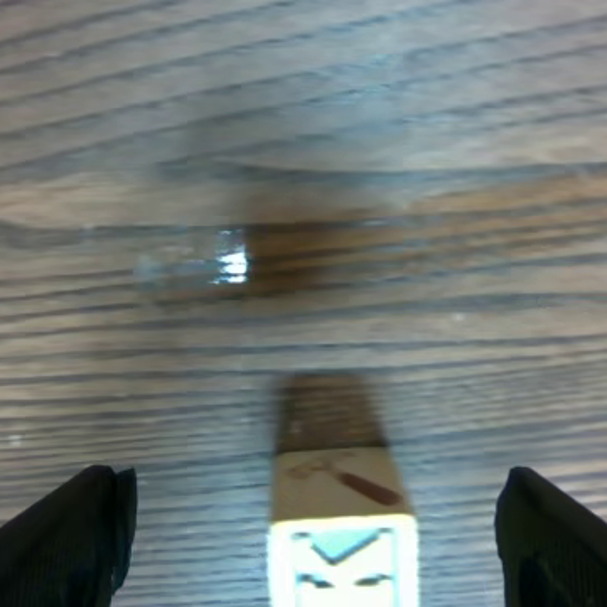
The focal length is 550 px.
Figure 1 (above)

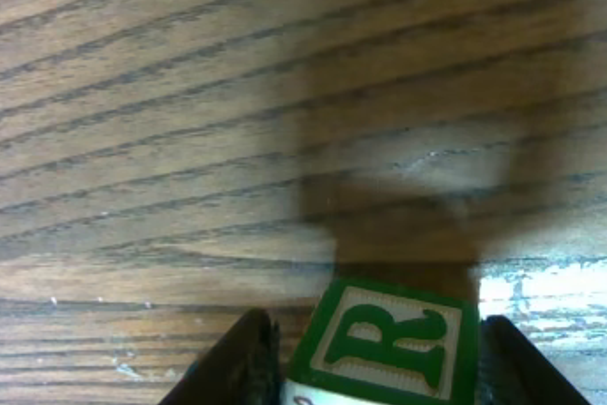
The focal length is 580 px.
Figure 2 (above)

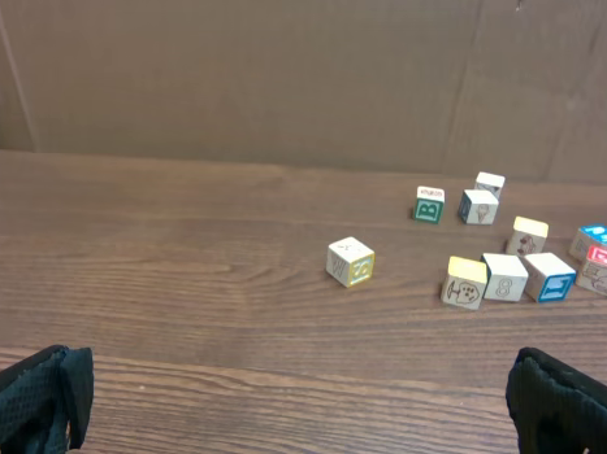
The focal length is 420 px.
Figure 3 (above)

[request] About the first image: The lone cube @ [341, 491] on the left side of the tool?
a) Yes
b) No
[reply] b
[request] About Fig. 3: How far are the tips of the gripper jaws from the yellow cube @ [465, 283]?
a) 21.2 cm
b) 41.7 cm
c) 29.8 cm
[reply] c
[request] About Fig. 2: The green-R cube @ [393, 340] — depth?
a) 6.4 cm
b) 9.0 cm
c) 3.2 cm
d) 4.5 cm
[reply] b
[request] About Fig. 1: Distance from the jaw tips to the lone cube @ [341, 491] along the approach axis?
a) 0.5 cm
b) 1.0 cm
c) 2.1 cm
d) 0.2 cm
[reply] c
